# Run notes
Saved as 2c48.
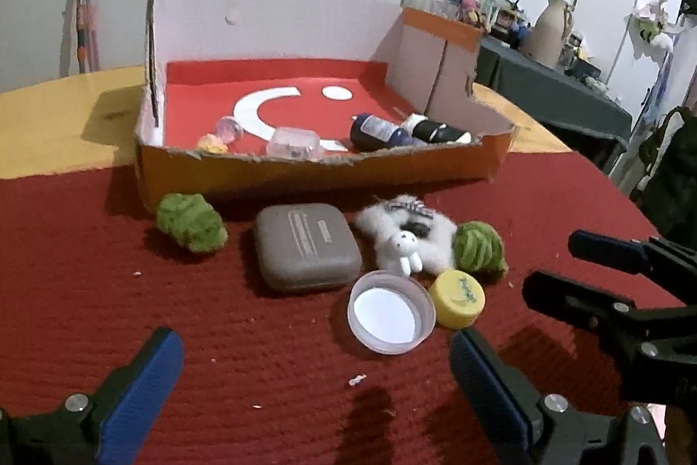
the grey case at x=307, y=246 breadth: 0.048 meters.
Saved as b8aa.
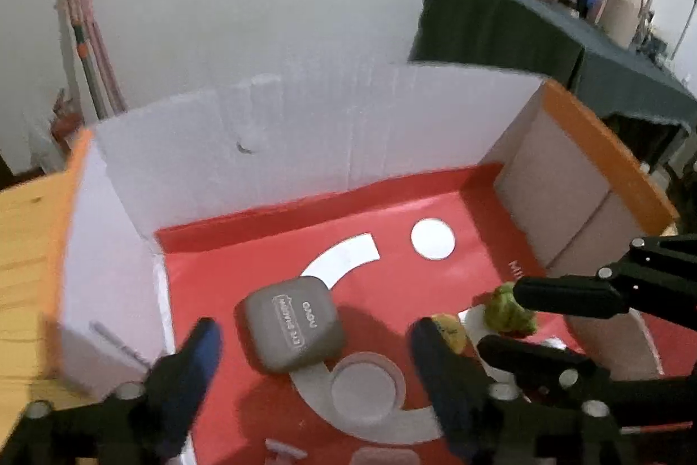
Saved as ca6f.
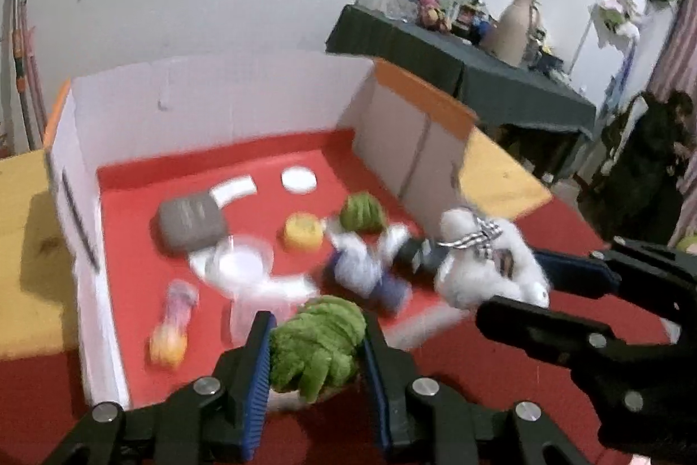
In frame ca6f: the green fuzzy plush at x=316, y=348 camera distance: 0.100 meters.
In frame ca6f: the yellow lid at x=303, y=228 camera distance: 0.260 meters.
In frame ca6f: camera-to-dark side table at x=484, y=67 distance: 0.826 meters.
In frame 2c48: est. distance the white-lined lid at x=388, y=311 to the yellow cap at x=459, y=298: 0.037 meters.
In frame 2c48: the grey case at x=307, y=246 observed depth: 0.161 meters.
